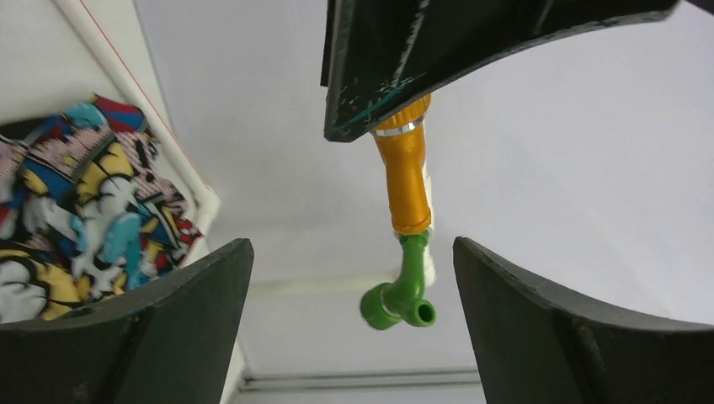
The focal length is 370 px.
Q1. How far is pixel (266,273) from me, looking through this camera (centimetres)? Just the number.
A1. 71.6

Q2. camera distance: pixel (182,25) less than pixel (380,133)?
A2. No

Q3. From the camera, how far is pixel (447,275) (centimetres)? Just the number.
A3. 67.6

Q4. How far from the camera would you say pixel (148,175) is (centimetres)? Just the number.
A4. 44.1

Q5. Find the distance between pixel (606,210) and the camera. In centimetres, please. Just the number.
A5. 60.2

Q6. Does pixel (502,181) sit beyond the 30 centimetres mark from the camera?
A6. Yes

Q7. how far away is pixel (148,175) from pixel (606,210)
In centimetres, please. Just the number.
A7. 69.1

